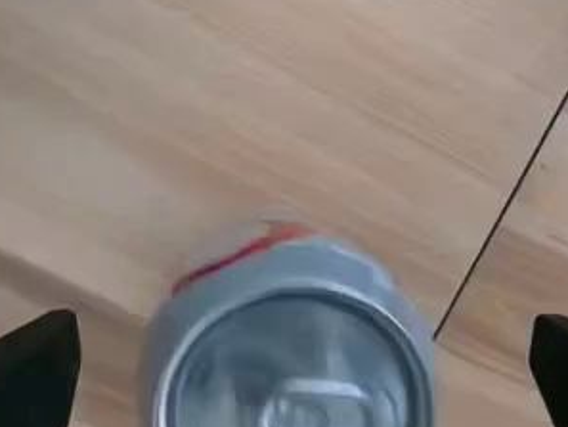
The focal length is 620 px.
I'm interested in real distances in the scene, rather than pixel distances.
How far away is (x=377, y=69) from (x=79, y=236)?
0.418 feet

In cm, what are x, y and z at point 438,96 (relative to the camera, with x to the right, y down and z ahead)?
(5.8, -4.4, 23.6)

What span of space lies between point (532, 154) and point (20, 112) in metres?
0.193

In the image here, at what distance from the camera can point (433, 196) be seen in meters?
0.239

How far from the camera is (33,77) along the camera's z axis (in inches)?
8.82

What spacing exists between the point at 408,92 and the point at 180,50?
3.38 inches

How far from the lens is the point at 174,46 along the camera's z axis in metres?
0.227

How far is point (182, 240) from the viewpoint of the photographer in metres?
0.232

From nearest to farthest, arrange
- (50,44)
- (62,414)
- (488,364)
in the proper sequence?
1. (62,414)
2. (50,44)
3. (488,364)

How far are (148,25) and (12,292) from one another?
0.447 feet

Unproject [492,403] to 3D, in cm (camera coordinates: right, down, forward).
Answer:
(9.9, 9.0, 29.6)

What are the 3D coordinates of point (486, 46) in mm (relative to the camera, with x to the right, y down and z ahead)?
(75, -62, 235)

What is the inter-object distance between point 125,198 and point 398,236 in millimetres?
104

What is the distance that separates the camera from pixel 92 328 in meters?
0.279

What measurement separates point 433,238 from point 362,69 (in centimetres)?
6.9

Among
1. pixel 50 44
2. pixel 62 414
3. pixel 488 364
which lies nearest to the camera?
pixel 62 414

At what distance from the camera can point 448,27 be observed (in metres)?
0.234

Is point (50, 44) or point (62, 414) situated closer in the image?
point (62, 414)

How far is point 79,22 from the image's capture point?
22.4cm

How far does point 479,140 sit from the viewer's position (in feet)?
0.781

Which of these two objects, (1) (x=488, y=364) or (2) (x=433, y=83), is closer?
(2) (x=433, y=83)

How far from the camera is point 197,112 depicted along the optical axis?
0.753ft

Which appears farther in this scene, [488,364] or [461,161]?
[488,364]
